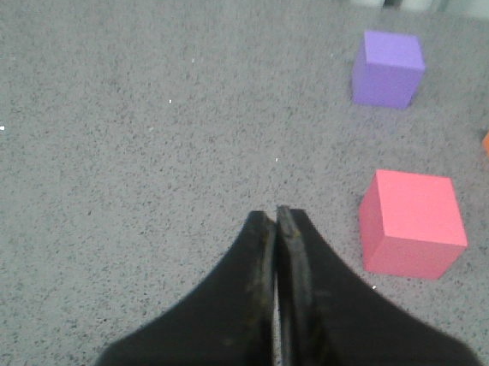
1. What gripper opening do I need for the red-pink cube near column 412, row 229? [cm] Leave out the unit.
8.7
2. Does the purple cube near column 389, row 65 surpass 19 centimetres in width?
no
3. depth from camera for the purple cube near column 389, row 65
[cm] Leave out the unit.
43.5
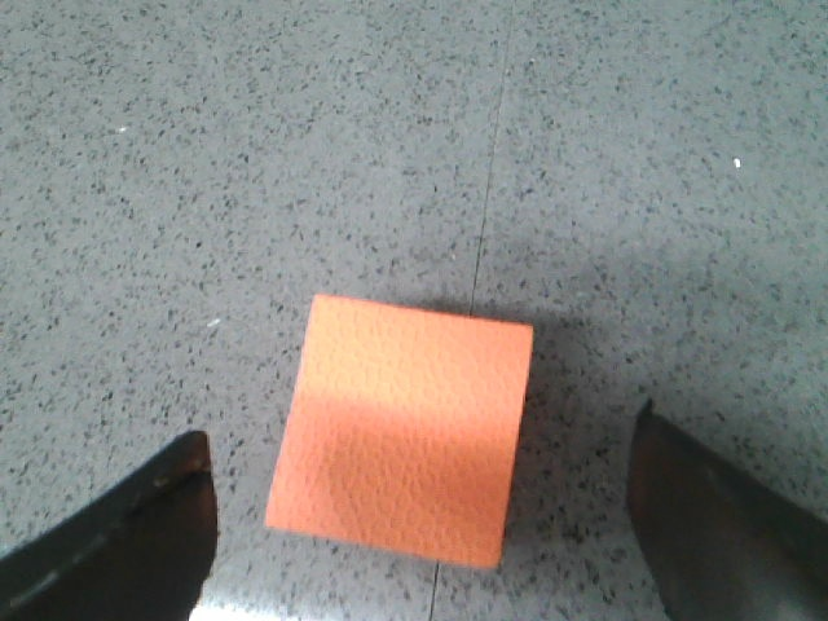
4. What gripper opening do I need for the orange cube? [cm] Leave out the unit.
5.8
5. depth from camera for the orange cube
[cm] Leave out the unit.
15.9
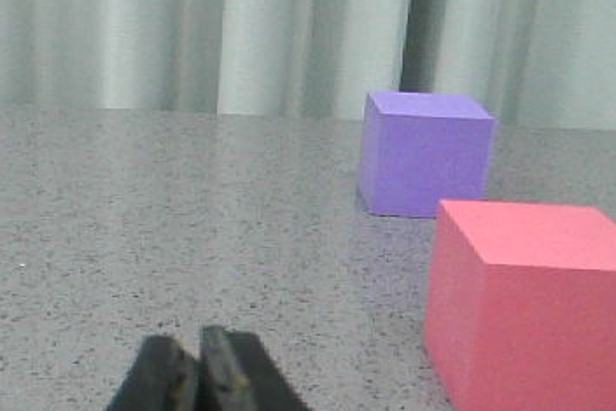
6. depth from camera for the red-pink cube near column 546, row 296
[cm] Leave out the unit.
27.9
